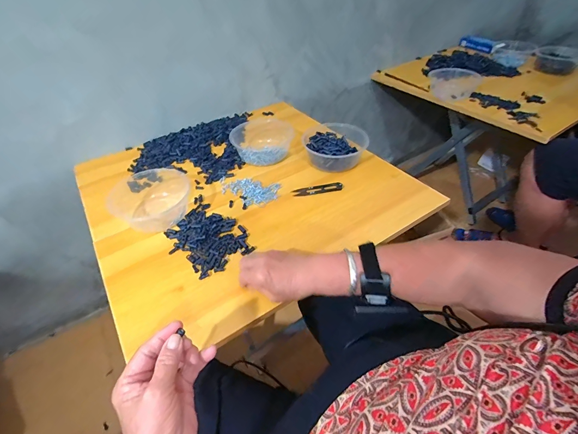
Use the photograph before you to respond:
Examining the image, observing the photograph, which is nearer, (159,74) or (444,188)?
(159,74)

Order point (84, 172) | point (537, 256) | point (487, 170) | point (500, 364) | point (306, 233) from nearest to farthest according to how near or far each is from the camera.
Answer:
point (500, 364) < point (537, 256) < point (306, 233) < point (84, 172) < point (487, 170)

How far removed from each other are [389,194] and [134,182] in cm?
51.7

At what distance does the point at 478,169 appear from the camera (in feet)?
4.134

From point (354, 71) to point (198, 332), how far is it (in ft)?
3.138

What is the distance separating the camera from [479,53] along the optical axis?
0.969 m

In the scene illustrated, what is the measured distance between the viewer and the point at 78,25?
58.6 cm

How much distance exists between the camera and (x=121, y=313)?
1.413 ft

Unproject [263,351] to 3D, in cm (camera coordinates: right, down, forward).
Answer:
(-6.7, 36.3, 82.5)

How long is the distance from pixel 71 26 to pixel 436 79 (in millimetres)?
896

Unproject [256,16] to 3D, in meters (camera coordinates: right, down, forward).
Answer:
(-0.075, -0.470, 0.718)

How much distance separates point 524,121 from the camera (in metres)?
0.726

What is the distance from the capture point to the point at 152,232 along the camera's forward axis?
53.8cm

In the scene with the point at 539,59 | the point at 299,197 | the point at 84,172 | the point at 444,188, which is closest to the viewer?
the point at 299,197

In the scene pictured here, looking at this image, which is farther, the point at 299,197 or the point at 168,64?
the point at 168,64

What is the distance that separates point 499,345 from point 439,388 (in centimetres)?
5.4

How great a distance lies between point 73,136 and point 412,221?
76.2 cm

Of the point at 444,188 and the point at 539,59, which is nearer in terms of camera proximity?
the point at 539,59

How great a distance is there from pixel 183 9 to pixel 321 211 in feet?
1.733

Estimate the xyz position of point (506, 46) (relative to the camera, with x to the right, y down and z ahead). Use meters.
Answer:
(0.650, -0.510, 0.916)

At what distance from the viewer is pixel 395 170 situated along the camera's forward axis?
24.35 inches

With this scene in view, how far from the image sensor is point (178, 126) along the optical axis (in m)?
0.790

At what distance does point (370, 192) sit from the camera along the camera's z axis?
0.594m
